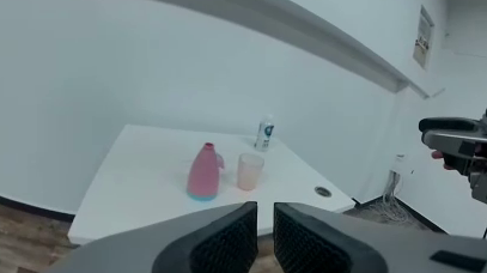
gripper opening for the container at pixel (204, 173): 7.7 cm
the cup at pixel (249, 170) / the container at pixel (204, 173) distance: 13.5 cm
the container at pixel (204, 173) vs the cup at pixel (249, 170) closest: The container
